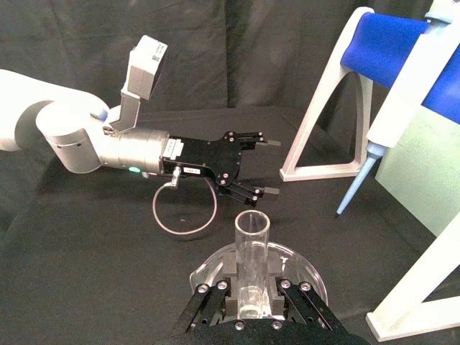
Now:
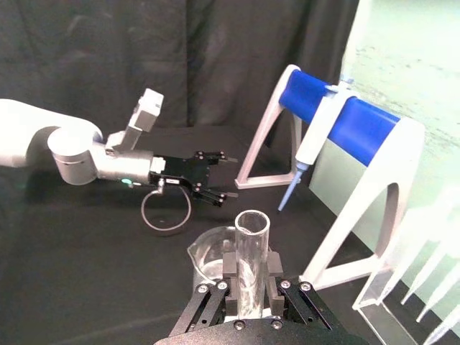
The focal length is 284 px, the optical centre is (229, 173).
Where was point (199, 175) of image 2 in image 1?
[227, 163]
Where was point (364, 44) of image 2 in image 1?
out of view
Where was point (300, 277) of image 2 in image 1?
[368, 315]
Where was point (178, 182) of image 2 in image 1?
[199, 171]
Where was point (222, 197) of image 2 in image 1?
[257, 193]
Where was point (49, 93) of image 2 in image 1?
[78, 73]
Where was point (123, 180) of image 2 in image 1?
[130, 169]
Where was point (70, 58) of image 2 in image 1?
[95, 32]
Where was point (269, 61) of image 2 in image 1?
[328, 22]
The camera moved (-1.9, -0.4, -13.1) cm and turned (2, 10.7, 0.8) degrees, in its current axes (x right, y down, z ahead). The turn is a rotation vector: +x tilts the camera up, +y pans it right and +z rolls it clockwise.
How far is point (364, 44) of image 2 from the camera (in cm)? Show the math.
Same point in image 1: out of view, so can't triangulate
Estimated depth: about 82.9 cm
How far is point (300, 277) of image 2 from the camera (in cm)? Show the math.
Same point in image 1: (368, 315)
Lens distortion: small
Without the rotation = (368, 315) rotated by (-2, -10.7, -0.8) degrees = (311, 316)
Shift in y = 316 - 277 = 39 px
Pixels from centre = 316 - 173 = 143 px
Depth = (focal length * move down - pixels from centre * move ahead) / shift = (284 * (-0.4) - 143 * (-13.1)) / 39 = (-113.6 - (-1873.3)) / 39 = 1759.7 / 39 = 45.1 cm
